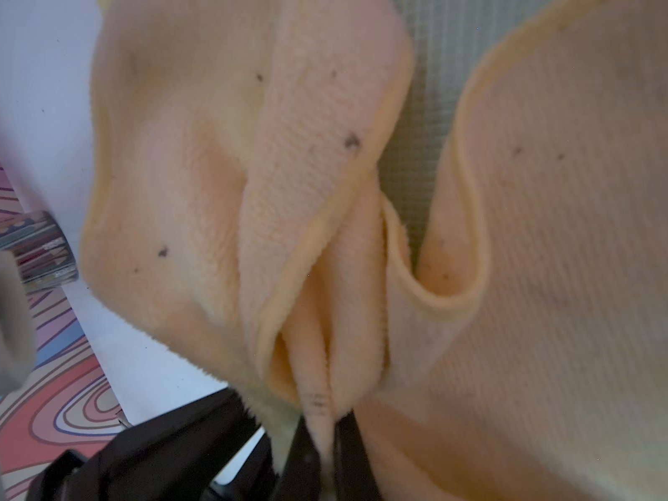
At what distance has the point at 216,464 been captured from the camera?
3.79 inches

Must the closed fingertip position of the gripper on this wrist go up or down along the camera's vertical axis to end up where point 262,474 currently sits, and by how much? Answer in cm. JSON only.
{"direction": "down", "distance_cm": 3.9}

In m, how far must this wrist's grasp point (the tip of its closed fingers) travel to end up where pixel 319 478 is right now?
0.031

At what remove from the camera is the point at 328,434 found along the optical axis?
7.7 centimetres

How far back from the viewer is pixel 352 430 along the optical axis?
0.268 ft

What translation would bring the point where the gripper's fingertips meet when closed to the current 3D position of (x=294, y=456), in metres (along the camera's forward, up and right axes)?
(-0.026, 0.004, -0.016)

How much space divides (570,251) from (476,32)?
4.8 centimetres

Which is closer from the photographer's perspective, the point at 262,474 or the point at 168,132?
the point at 168,132

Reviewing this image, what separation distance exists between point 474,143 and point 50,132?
0.329 metres

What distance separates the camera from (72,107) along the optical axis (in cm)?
20.1

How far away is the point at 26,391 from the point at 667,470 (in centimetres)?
63.4

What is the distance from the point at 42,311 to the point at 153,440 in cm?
48.4

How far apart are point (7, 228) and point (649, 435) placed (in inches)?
17.76

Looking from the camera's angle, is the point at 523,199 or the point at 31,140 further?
the point at 31,140

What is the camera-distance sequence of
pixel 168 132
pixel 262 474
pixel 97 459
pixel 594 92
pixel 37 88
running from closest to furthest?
1. pixel 594 92
2. pixel 168 132
3. pixel 97 459
4. pixel 262 474
5. pixel 37 88

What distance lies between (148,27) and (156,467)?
12.0 centimetres

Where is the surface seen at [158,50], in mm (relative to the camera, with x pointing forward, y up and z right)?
(75, 49, -46)

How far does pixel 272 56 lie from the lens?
0.203 ft

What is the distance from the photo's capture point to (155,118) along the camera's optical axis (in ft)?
0.256

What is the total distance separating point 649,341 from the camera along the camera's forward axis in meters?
0.060

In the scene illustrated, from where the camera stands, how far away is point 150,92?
78 millimetres

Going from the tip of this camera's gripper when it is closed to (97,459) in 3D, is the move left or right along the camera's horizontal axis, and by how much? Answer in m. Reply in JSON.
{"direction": "left", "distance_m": 0.088}

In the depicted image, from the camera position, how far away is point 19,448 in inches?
15.65

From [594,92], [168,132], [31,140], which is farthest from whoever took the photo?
[31,140]

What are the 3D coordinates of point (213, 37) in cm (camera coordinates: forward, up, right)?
(7.1, 5.0, -3.0)

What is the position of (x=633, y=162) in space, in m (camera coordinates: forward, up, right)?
(0.053, 0.016, 0.058)

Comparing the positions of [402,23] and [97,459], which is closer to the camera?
[402,23]
